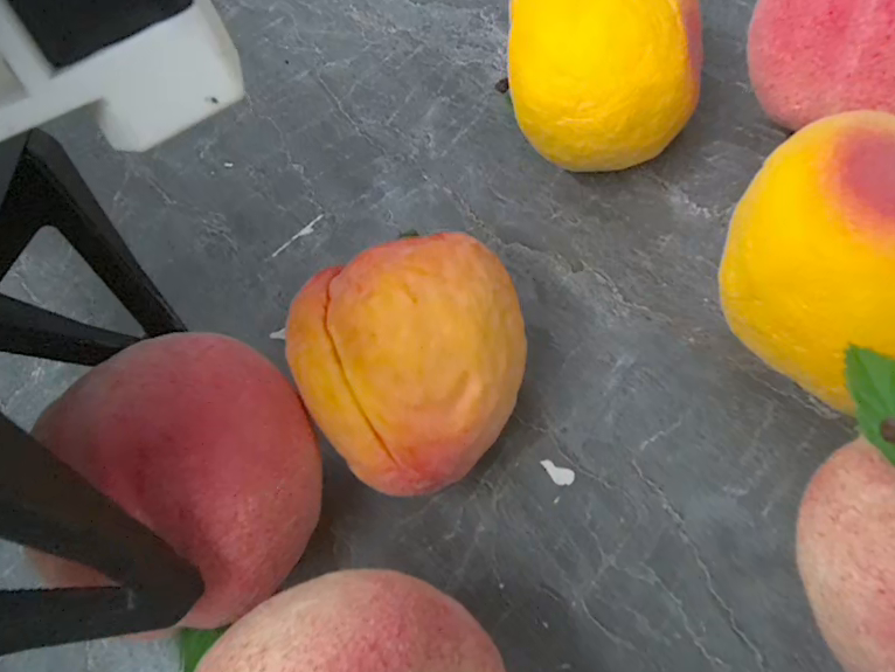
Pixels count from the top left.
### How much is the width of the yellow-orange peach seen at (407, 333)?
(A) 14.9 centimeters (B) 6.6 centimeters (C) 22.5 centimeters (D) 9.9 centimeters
B

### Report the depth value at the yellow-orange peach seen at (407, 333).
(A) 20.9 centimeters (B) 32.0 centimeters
A

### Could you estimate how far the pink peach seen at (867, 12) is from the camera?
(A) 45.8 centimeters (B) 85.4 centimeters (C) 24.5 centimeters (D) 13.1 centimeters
C

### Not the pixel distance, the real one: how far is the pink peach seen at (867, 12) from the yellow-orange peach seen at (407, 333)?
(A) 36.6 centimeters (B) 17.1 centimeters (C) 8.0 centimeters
B

